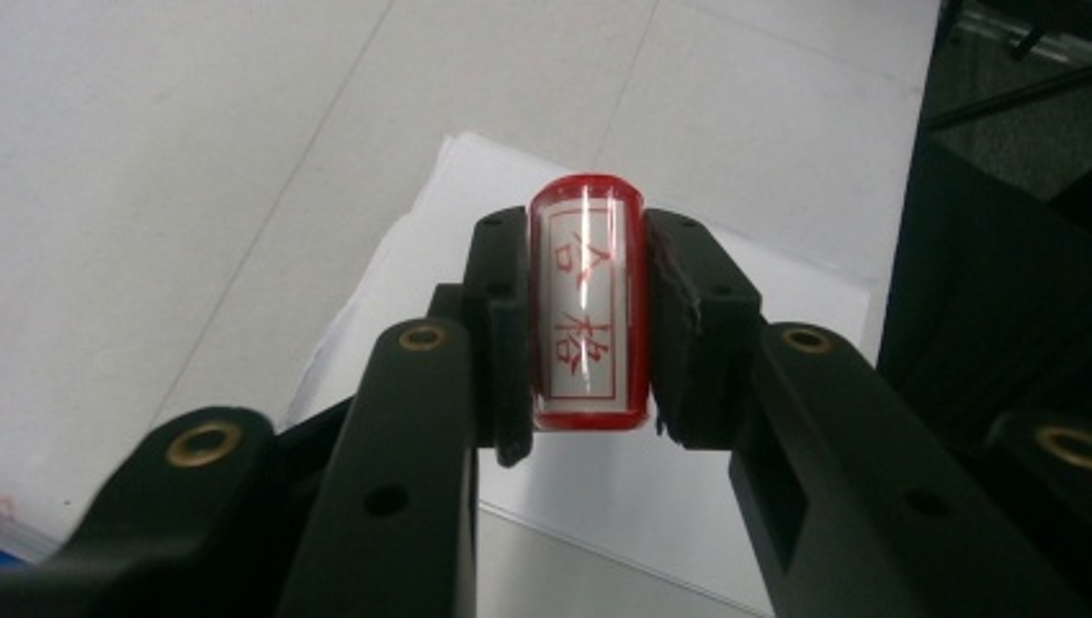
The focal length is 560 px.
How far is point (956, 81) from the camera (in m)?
1.044
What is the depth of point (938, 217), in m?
0.313
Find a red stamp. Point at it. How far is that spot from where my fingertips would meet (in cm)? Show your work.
Where the fingertips would meet: pixel (570, 285), depth ≈ 10.8 cm
Red stamp: pixel (588, 310), depth ≈ 10.3 cm
Forward = object depth - fingertip depth = 10.3 - 10.8 = -0.5 cm
Right of the fingertips ≈ 0.3 cm
Down from the fingertips ≈ 0.5 cm
Straight-line distance = √(forward² + right² + down²) = √((-0.5)² + 0.3² + 0.5²) = 0.8 cm
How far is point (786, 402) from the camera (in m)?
0.070
